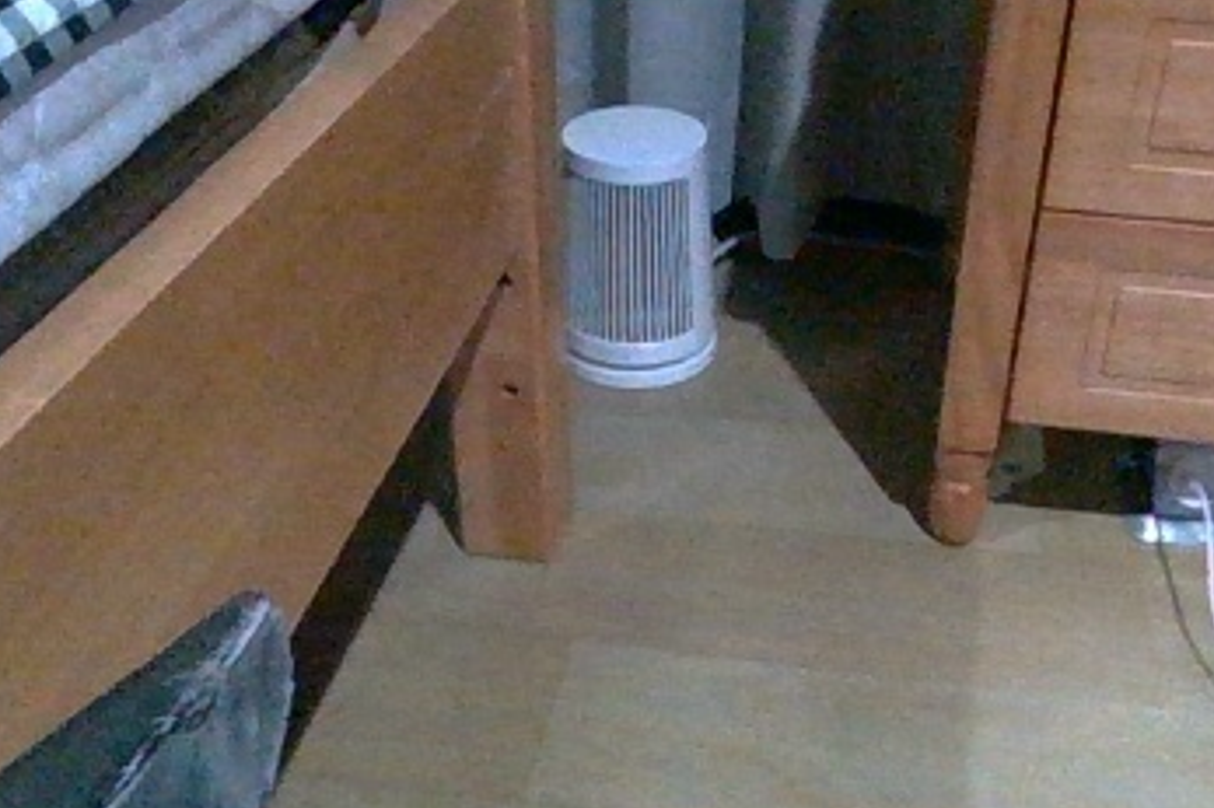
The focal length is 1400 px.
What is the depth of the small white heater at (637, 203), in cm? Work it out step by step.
Physical size ≈ 20.8 cm
Endpoints: (634, 105), (643, 385)
Size in the image = √((643 − 634)² + (385 − 105)²) = 280 px
Distance = focal length × physical size ÷ size in the image = 1400 × 20.8 ÷ 280 = 104.0 cm
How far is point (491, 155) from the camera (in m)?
0.670
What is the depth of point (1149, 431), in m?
0.855
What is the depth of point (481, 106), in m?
0.646
